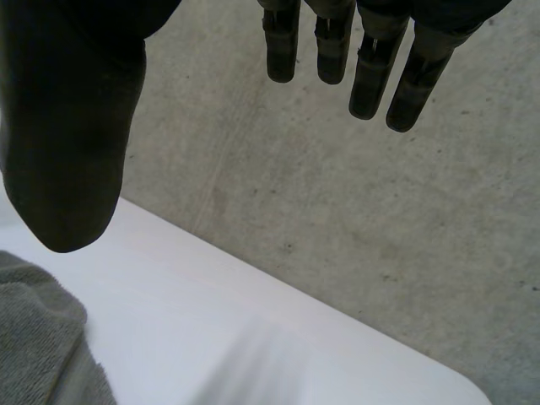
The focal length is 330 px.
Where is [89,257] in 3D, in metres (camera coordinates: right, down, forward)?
(-0.287, 0.094, 0.535)

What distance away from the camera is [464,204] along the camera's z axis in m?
0.60

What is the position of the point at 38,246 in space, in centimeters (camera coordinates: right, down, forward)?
(-35.5, 7.3, 51.2)

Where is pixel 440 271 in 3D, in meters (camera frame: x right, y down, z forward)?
(0.328, 0.136, 0.627)

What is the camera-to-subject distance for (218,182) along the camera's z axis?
72.3 centimetres

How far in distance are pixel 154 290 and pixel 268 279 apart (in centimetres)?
25.0

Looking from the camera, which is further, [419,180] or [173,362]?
[419,180]

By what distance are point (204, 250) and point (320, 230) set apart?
0.24m

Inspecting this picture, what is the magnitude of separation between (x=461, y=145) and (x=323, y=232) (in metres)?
0.30

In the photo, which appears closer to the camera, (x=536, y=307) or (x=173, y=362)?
(x=173, y=362)

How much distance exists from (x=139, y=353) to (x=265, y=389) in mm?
157

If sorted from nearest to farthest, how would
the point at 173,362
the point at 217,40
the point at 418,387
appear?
the point at 173,362 < the point at 418,387 < the point at 217,40

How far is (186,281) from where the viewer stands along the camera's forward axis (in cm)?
57.1

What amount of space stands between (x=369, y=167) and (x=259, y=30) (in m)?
0.35

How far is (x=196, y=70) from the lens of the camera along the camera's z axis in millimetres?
707

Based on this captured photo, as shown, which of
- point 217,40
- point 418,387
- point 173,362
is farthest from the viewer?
point 217,40

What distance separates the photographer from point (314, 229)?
0.68m

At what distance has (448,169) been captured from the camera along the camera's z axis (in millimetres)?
603

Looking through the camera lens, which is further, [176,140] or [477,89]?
[176,140]

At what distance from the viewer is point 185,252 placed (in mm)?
663

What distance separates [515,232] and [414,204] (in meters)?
0.18

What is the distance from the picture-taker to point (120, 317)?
0.44 meters

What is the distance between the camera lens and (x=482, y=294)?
24.13 inches
